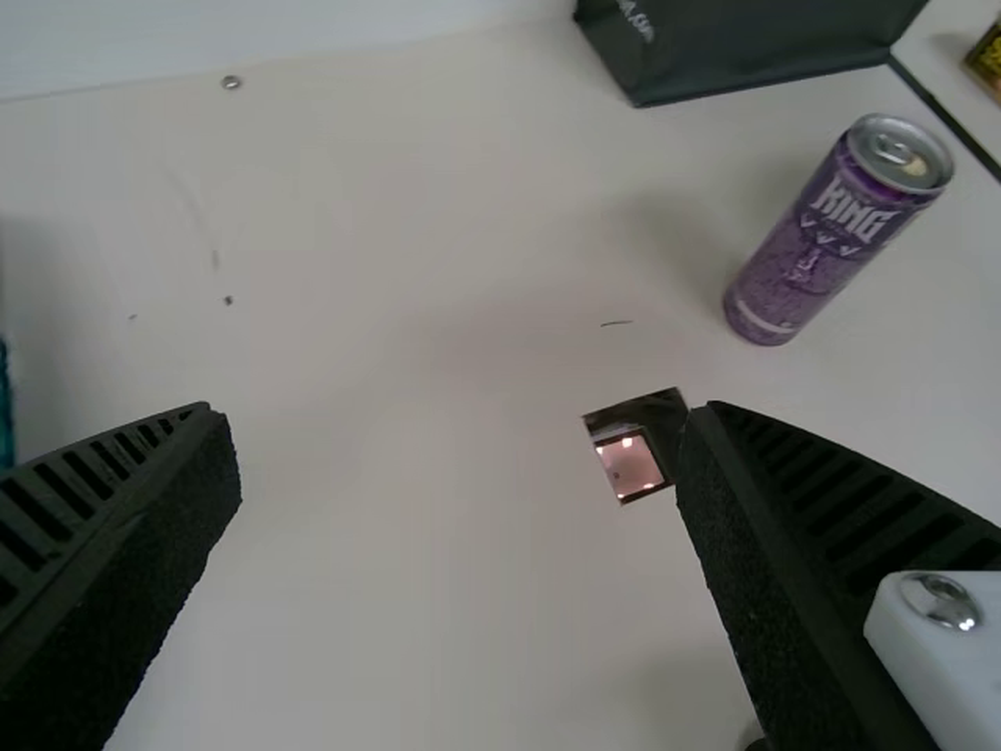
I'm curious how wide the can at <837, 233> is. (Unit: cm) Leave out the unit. 5.4
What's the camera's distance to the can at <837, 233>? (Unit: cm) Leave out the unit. 32.3
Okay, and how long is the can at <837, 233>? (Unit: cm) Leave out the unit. 15.6
